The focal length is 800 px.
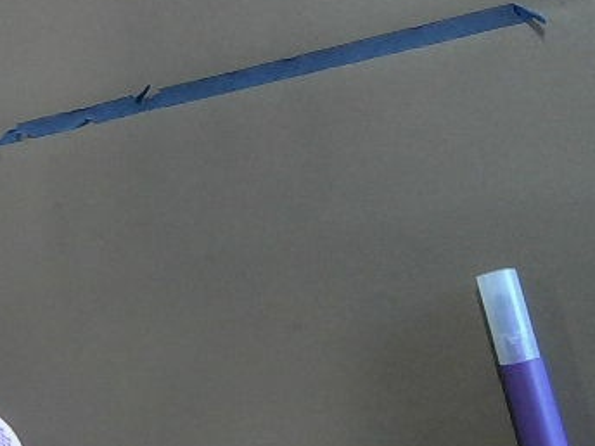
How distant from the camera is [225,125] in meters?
0.373

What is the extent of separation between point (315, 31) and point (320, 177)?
0.229ft

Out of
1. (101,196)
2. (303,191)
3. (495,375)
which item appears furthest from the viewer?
(101,196)

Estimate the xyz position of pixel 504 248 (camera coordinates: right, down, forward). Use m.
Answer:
(0.084, 0.010, 0.336)

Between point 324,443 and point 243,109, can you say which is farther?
point 243,109

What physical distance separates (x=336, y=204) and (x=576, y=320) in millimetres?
107

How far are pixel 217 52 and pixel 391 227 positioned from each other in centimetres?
12.0

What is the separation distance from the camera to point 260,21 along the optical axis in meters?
0.378

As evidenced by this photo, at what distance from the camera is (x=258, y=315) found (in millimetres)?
355

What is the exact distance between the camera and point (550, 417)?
0.311 metres

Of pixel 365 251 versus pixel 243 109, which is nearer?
pixel 365 251

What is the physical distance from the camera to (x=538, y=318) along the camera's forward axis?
328mm

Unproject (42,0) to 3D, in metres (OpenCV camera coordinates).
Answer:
(-0.135, -0.118, 0.409)

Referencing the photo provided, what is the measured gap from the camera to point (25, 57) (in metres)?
0.405

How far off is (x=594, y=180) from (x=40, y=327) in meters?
0.255

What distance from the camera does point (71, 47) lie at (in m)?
0.400

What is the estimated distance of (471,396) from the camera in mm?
330

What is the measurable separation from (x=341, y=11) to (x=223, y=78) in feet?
0.209

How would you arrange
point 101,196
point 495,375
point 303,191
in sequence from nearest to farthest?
point 495,375
point 303,191
point 101,196

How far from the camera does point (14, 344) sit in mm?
380

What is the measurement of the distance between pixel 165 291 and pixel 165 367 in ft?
0.111

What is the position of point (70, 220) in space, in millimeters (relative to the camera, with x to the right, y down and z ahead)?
(-111, -1, 384)

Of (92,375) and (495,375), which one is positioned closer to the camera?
(495,375)
